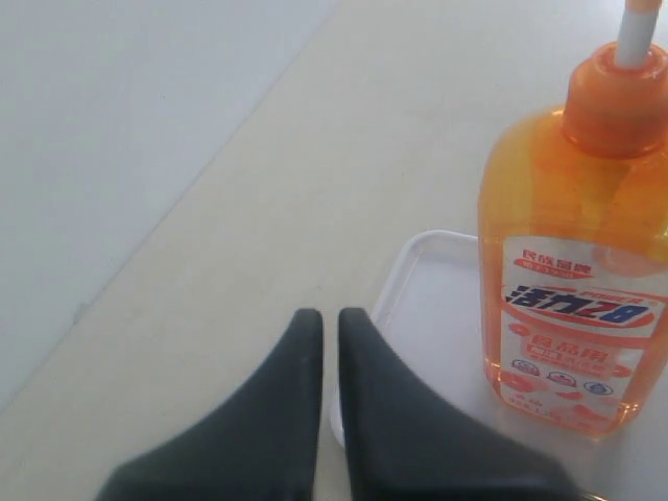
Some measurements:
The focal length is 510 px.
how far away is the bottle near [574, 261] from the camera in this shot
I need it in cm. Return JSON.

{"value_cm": 20.6}

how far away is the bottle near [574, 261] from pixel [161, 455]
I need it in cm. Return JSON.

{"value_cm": 18.4}

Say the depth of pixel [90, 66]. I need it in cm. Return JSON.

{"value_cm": 45.8}

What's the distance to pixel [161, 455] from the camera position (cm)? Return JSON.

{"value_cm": 6.6}

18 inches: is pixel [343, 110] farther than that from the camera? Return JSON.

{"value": true}

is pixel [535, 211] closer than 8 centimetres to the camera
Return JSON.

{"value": false}

